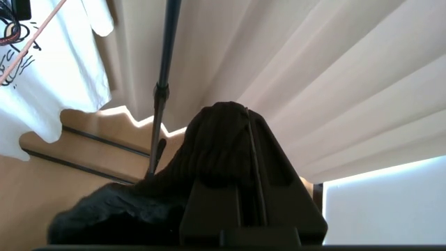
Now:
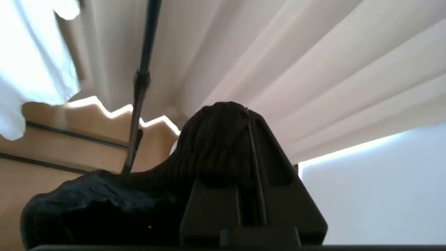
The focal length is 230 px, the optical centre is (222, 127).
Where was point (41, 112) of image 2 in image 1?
[76, 119]
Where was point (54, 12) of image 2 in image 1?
[92, 30]
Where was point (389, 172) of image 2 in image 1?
[425, 199]
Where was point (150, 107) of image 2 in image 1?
[173, 118]
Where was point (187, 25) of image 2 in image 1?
[209, 41]
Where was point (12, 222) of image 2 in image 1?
[44, 218]
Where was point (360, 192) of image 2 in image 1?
[390, 218]
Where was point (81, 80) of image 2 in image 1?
[112, 90]
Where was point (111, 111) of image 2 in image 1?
[138, 120]
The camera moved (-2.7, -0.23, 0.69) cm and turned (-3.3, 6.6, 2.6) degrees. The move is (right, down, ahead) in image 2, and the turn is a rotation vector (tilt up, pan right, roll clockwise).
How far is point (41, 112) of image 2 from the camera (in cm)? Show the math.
Match in image 1: (76, 119)
Lens distortion: small
Without the rotation = (76, 119) rotated by (3.3, -6.6, -2.6) degrees = (35, 112)
Parallax in x = 35 - 41 = -6 px, too small to triangulate
Estimated depth ≈ 110.5 cm
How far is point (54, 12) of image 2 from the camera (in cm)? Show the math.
Match in image 1: (92, 30)
Lens distortion: small
Without the rotation = (92, 30) rotated by (3.3, -6.6, -2.6) degrees = (45, 13)
Parallax in x = 45 - 54 = -9 px, too small to triangulate
Estimated depth ≈ 57.3 cm
